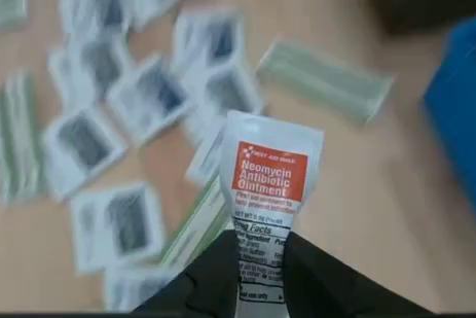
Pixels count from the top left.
Input: A robot ignoring depth compares the image sizes of the red-and-white ointment packet @ (x=271, y=148) and the small white packet @ (x=84, y=145). Would it underestimate or overestimate the true size of the red-and-white ointment packet @ (x=271, y=148) relative to the small white packet @ (x=84, y=145)?
Output: Overestimate.
Input: To focus on the small white packet @ (x=84, y=145) instead of the red-and-white ointment packet @ (x=271, y=148), should a photographer set the lens nearer or farther?
Output: Farther.
Input: Which way, right or left in the image, would the red-and-white ointment packet @ (x=271, y=148) be shoved if the green-white strip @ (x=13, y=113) were pushed straight into it?
Output: Right.
Input: Should I advise someone starting from the green-white strip to search to the left in the image for the red-and-white ointment packet @ (x=271, y=148)?
Output: No.
Input: The small white packet @ (x=84, y=145) should sit in the middle of the final image. Adding canvas is not allowed, only trimming: which side, right or left?
Output: Right.
Input: To centre the small white packet @ (x=84, y=145) in a zoomed-in view, which direction should the image itself be dragged, left or right?
Output: Right.
